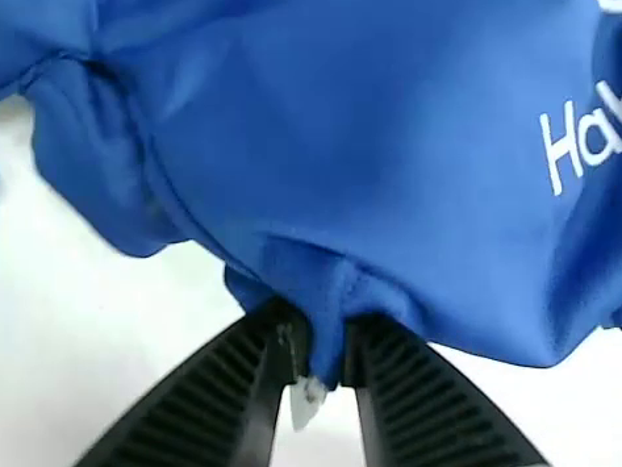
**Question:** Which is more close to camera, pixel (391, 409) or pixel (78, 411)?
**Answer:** pixel (391, 409)

